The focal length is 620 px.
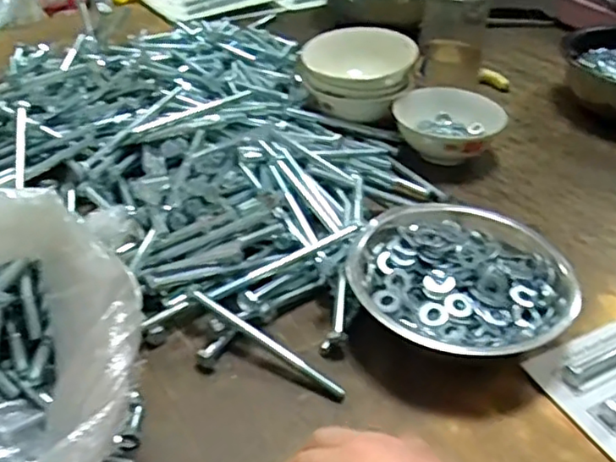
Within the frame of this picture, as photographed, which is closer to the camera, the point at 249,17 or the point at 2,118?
the point at 2,118

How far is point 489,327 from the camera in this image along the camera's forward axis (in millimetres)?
520

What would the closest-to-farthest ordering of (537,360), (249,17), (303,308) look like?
(537,360), (303,308), (249,17)

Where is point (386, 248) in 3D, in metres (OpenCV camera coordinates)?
(0.071, 0.016, 0.567)

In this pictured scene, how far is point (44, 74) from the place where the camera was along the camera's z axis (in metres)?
0.78

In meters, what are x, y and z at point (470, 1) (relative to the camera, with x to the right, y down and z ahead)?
(0.205, -0.291, 0.789)

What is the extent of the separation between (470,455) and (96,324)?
0.900 feet

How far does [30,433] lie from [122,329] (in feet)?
0.30

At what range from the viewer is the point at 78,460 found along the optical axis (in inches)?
12.79

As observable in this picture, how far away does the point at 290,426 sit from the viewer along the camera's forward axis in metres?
0.47

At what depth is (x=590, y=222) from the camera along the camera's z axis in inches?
26.96

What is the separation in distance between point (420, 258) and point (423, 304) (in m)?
0.04

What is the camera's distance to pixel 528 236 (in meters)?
0.56

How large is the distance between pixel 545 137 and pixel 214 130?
445 millimetres

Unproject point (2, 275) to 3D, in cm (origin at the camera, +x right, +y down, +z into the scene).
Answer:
(-20.7, 3.0, 42.2)

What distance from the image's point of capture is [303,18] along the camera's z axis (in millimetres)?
1192

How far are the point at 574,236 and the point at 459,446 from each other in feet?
1.02

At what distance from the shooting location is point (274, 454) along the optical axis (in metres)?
0.45

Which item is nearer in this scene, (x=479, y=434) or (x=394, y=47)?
(x=479, y=434)

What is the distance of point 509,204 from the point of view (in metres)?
0.70

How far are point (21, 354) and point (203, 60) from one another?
1.841 ft

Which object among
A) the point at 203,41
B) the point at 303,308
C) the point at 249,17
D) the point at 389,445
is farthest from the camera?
the point at 249,17

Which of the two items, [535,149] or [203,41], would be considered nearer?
[535,149]
